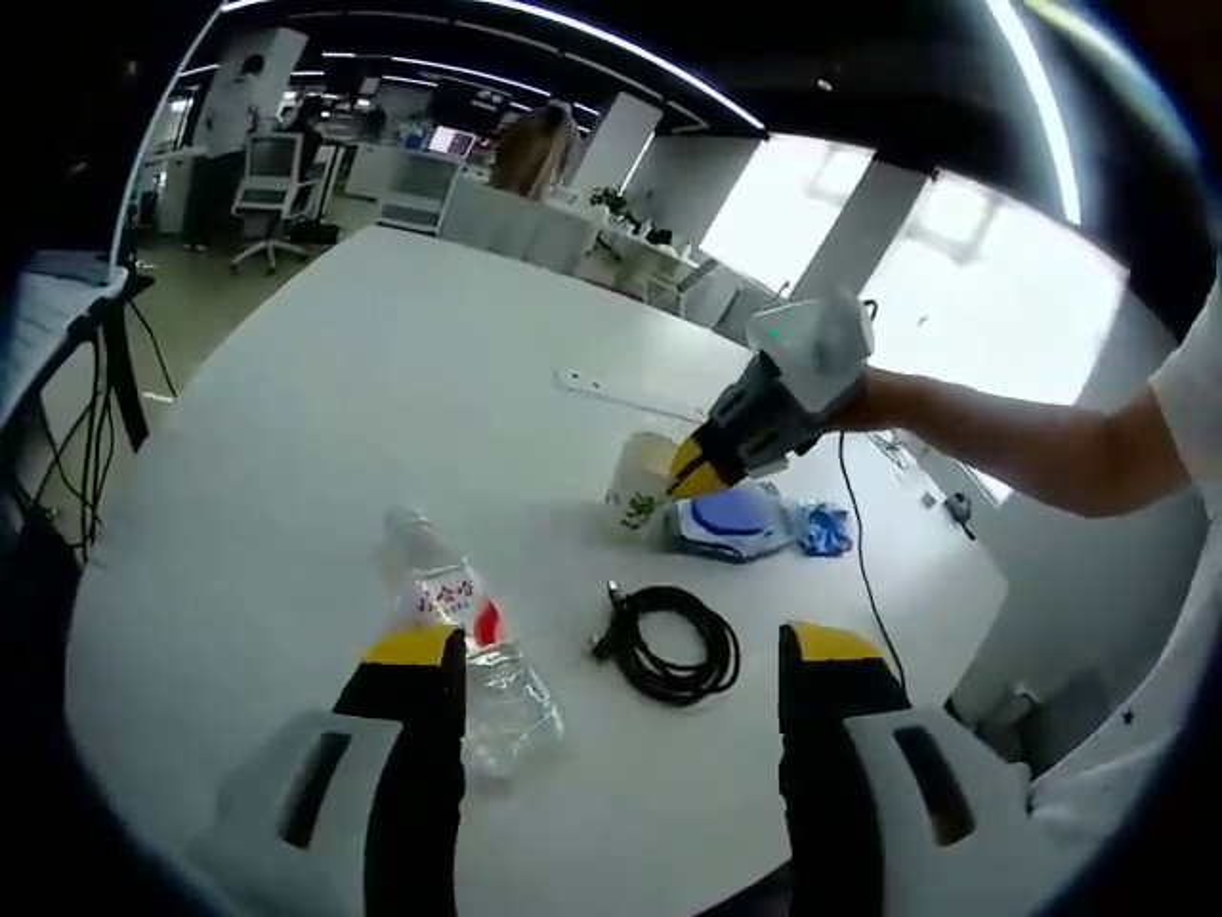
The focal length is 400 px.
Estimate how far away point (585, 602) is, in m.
0.293
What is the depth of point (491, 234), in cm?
96.0
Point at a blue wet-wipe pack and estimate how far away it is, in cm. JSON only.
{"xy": [825, 535], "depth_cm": 52.6}
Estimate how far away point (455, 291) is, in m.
0.623
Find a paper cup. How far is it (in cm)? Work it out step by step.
Pixel: (638, 497)
Edges: (625, 532), (658, 434)
Apparent size = √((658 − 625)² + (532 − 434)²) = 103 px
Real size ≈ 9.2 cm
Depth = focal length × real size / apparent size = 400 × 9.2 / 103 = 35.7 cm
